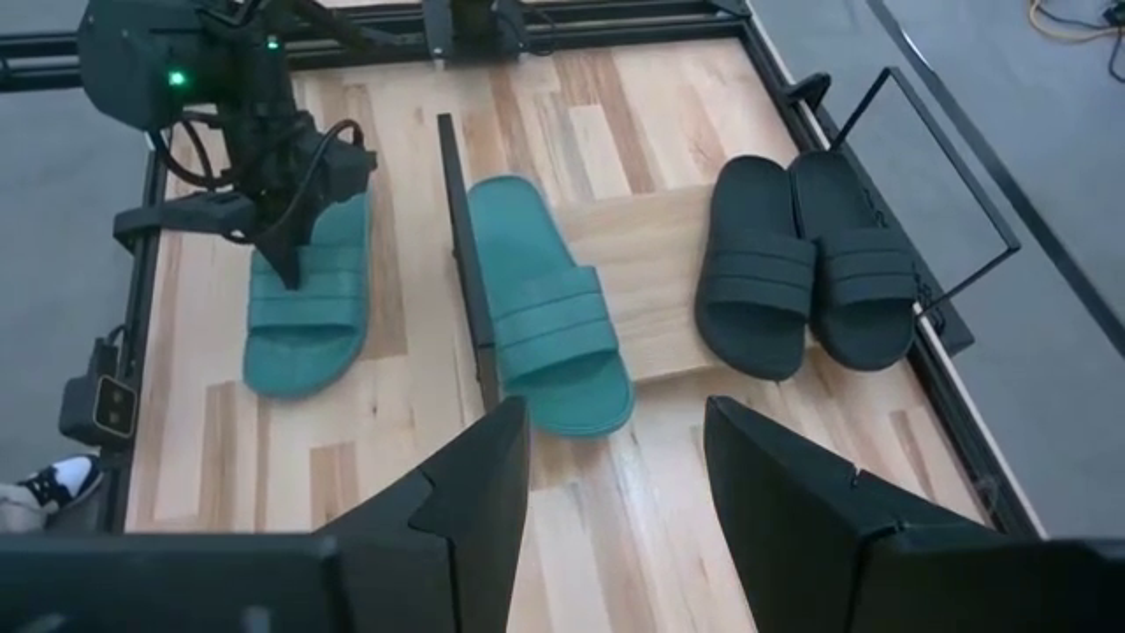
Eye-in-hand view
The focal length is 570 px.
gripper aperture needed for the black slide at column 760, row 262?
I'd say 9.2 centimetres.
